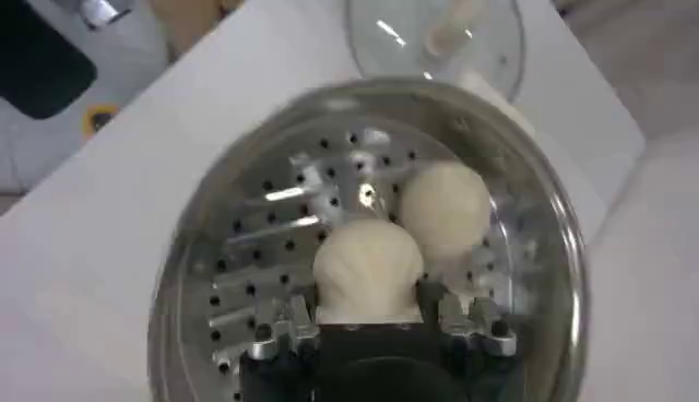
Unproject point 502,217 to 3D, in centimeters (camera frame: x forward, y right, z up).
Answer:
(32.2, 13.3, -0.9)

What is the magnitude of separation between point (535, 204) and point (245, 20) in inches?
14.58

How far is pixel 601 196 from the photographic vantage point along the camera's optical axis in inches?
22.64

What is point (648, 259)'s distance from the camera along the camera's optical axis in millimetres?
492

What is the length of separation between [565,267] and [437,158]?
0.429 ft

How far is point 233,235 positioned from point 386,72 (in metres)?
0.32

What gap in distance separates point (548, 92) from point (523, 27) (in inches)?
4.16

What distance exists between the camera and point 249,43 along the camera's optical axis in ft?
1.37

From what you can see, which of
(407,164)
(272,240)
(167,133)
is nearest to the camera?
(272,240)

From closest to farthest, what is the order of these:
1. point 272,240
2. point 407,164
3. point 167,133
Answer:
point 272,240, point 407,164, point 167,133

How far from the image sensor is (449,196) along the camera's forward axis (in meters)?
0.27

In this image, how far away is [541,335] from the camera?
277mm

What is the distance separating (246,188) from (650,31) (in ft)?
3.78

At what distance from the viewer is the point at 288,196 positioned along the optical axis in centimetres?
26.3

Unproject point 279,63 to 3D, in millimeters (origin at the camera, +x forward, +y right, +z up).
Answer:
(427, -89, 171)

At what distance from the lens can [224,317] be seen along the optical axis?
9.59 inches

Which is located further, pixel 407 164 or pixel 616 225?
pixel 616 225

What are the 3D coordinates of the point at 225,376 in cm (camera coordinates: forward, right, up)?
(24.2, -8.7, -11.3)

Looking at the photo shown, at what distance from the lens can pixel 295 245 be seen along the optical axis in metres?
0.26

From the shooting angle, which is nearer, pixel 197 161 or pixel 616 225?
pixel 197 161

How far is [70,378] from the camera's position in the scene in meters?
0.33

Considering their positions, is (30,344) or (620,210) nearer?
(30,344)

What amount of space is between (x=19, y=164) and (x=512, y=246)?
3.212ft
